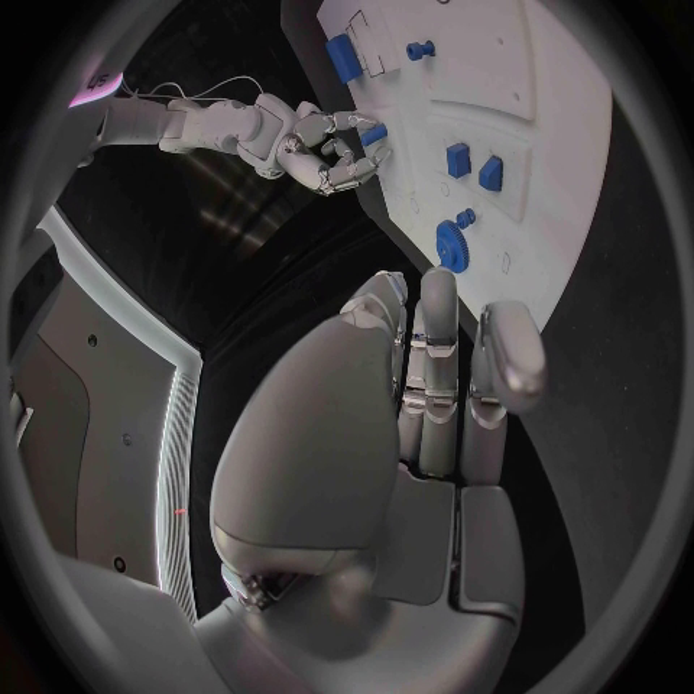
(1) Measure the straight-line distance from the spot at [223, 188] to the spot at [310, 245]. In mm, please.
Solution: 598
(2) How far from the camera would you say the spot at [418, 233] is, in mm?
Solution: 317
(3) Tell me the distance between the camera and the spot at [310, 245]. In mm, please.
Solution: 1191
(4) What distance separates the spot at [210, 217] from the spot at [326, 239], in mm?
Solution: 692
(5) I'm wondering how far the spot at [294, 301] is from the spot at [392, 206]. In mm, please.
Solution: 832
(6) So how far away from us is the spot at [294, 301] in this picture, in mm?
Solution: 1088
